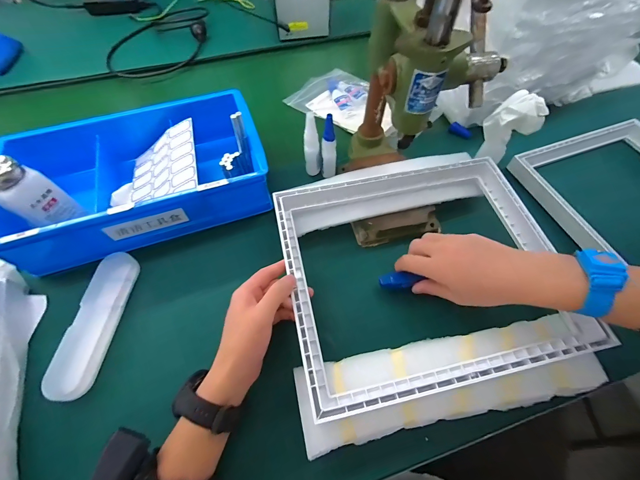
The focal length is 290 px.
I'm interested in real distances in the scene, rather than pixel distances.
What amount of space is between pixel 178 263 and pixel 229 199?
0.373ft

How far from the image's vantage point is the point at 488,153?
1.445 ft

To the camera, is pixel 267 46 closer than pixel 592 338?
No

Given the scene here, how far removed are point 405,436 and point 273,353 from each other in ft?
0.562

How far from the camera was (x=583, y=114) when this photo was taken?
65.6 cm

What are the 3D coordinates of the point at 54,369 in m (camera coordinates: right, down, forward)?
(-0.299, 0.146, 0.328)

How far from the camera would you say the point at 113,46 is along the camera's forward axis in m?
0.667

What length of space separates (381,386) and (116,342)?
325 mm

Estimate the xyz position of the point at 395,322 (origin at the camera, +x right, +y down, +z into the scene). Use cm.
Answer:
(9.8, 10.7, 37.7)

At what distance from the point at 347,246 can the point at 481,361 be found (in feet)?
0.705

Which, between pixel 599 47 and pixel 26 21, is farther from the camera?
pixel 26 21

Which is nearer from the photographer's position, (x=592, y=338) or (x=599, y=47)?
(x=592, y=338)

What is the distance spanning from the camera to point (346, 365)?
1.055 feet

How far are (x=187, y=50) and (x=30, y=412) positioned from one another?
70.6 centimetres

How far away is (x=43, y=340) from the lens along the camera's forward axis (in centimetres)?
36.5

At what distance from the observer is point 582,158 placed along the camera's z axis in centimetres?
62.3

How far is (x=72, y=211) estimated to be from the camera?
1.308 feet

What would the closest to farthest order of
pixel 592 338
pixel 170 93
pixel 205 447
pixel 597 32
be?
pixel 205 447 < pixel 592 338 < pixel 597 32 < pixel 170 93

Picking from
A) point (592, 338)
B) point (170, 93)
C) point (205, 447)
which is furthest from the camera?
point (170, 93)

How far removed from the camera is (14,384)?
32.1 centimetres

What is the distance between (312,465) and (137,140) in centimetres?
52.6

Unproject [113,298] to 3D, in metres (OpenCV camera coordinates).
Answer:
(-0.268, 0.075, 0.376)

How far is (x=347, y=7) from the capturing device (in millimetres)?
637
